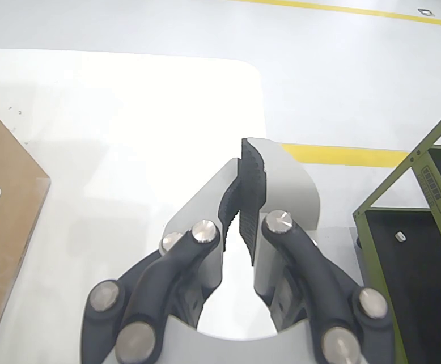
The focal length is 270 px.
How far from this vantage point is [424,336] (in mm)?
686

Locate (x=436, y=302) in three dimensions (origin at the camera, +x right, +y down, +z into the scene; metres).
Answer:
(0.606, 0.346, 0.721)

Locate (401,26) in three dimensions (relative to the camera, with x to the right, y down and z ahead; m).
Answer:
(1.325, -1.149, 1.786)

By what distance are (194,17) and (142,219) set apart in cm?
172.7

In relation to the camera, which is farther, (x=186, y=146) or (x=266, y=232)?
(x=186, y=146)

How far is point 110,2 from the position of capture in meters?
1.727

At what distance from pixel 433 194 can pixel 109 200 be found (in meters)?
0.631

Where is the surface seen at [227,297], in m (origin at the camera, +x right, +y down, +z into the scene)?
(0.005, 0.132, 0.319)

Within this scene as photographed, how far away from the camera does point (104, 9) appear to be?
1.673 meters

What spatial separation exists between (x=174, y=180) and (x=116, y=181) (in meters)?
0.072

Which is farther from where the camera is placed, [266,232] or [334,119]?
[334,119]

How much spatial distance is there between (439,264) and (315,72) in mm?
1097

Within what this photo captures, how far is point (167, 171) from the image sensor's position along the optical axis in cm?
36.5

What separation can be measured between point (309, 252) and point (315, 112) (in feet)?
4.327

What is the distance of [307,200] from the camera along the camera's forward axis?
0.324 feet

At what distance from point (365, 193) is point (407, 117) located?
599 millimetres

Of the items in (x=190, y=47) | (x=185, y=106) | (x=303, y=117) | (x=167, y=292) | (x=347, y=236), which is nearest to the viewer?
(x=167, y=292)

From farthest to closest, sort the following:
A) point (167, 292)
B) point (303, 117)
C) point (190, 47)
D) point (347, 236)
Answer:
1. point (190, 47)
2. point (303, 117)
3. point (347, 236)
4. point (167, 292)

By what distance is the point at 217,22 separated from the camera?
164.9 cm

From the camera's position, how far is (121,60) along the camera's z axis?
17.78 inches

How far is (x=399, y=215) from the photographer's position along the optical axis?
86.1 cm

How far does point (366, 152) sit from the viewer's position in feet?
3.809

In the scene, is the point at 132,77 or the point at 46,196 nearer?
the point at 46,196
